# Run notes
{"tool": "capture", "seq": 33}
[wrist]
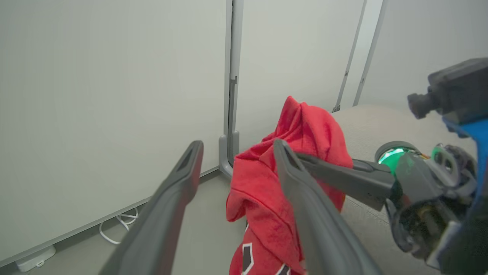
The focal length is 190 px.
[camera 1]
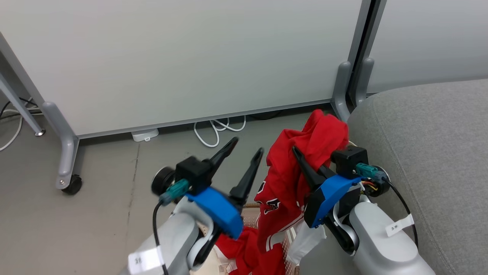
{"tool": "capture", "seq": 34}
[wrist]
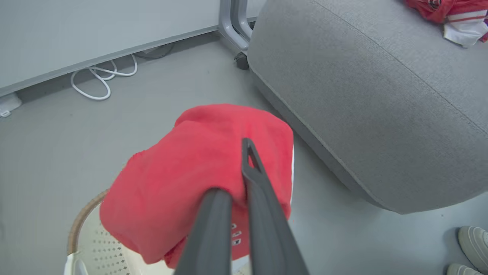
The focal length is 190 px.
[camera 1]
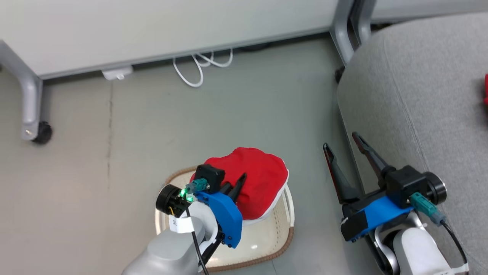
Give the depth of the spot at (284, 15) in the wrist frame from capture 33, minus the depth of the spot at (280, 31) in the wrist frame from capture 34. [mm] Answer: 418 mm
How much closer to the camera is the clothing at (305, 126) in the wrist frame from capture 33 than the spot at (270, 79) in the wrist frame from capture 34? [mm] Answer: 324 mm
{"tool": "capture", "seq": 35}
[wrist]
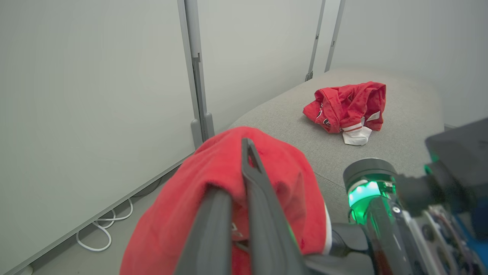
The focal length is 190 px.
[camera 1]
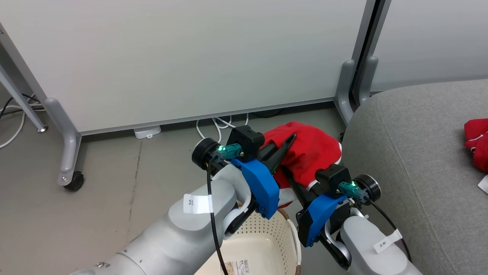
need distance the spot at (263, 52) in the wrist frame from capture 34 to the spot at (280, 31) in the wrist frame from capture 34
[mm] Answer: About 77 mm
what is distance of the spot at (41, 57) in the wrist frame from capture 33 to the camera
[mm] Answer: About 394 mm
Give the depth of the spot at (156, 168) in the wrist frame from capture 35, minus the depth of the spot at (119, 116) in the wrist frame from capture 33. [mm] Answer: 192 mm
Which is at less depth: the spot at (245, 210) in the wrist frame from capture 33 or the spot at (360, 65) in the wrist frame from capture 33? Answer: The spot at (245, 210) in the wrist frame from capture 33
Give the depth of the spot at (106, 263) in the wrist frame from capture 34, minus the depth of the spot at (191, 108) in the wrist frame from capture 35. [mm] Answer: -501 mm
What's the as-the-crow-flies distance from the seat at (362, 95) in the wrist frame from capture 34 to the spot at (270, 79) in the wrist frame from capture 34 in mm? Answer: About 231 mm
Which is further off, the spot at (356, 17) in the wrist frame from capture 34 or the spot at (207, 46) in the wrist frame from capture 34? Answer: The spot at (207, 46) in the wrist frame from capture 34
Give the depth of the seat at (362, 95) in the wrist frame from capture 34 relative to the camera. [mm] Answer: About 323 mm
